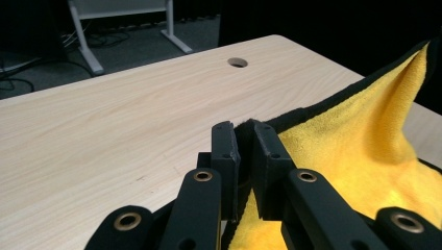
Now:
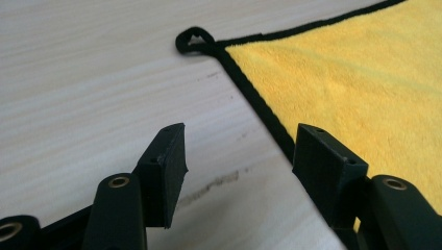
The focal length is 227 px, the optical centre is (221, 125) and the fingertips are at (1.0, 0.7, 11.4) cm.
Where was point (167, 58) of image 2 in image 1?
[110, 171]
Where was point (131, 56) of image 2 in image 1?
[85, 173]
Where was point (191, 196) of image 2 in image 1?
out of view
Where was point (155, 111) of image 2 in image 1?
[100, 210]
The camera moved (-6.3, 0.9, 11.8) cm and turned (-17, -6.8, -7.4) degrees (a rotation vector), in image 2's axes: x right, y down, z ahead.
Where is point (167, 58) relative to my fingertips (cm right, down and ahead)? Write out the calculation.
Match in image 1: (110, 171)
Lens distortion: small
With the camera's turn undone = (110, 171) rotated by (17, 6.8, 7.4) degrees = (142, 90)
Parallax in y = 90 - 58 = 32 px
Pixels from centre = 90 - 125 = -35 px
Depth = (focal length * move down - pixels from centre * move ahead) / parallax = (227 * 0.9 - (-35) * 11.8) / 32 = (204.3 - (-413)) / 32 = 617.3 / 32 = 19.3 cm
Right of the camera = (x - centre x) * depth / focal length = (167 - 221) * 19.3 / 227 = -4.6 cm
Down from the camera = (y - centre y) * depth / focal length = (58 - 125) * 19.3 / 227 = -5.7 cm
Offset = (right, down, depth) - fingertips = (-4.6, -5.7, 19.3) - (1.0, 0.7, 11.4) = (-5.6, -6.4, 7.9) cm
Between the fingers? no
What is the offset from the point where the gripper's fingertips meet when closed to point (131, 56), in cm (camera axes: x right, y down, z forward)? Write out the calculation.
Match in image 1: (85, 173)
Lens distortion: small
With the camera's turn undone = (85, 173) rotated by (17, 6.8, 7.4) degrees = (120, 89)
Parallax in y = 89 - 56 = 33 px
Pixels from centre = 89 - 125 = -36 px
Depth = (focal length * move down - pixels from centre * move ahead) / parallax = (227 * 0.9 - (-36) * 11.8) / 33 = (204.3 - (-424.8)) / 33 = 629.1 / 33 = 19.1 cm
Right of the camera = (x - centre x) * depth / focal length = (131 - 221) * 19.1 / 227 = -7.6 cm
Down from the camera = (y - centre y) * depth / focal length = (56 - 125) * 19.1 / 227 = -5.8 cm
Offset = (right, down, depth) - fingertips = (-7.6, -5.8, 19.1) - (1.0, 0.7, 11.4) = (-8.6, -6.5, 7.7) cm
Between the fingers? no
